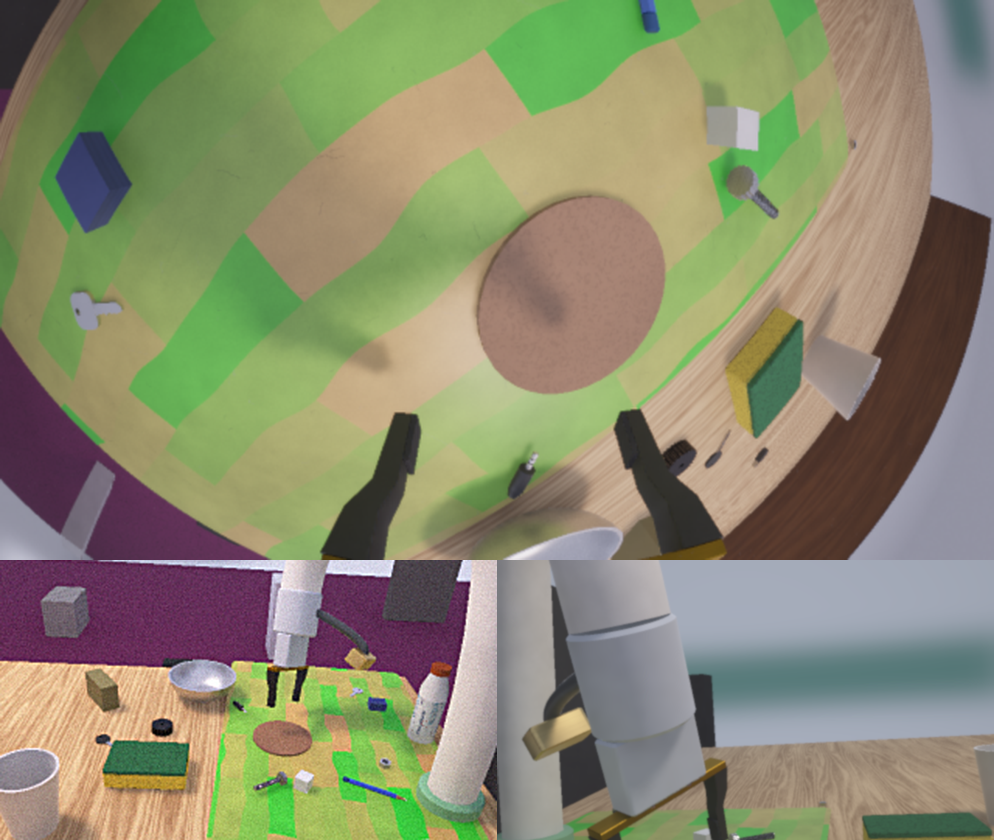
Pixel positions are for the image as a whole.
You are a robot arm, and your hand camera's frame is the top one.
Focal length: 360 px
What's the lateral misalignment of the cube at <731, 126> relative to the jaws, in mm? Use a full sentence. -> Seen from the wrist camera, the cube at <731, 126> is offset from the fingertips by 105 mm right.
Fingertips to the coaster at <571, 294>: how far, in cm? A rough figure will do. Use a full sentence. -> Measured at the fingertips, my distance to the coaster at <571, 294> is 6 cm.
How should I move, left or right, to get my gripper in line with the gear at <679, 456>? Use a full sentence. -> Aligning the TCP with the gear at <679, 456> requires a shift to the right.
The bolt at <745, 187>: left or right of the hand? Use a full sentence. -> In this image, the bolt at <745, 187> sits on the gripper's right.
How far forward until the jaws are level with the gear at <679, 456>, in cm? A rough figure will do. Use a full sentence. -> The approach depth from the fingertips to the gear at <679, 456> is about 5 cm.
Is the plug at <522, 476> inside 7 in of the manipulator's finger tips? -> yes
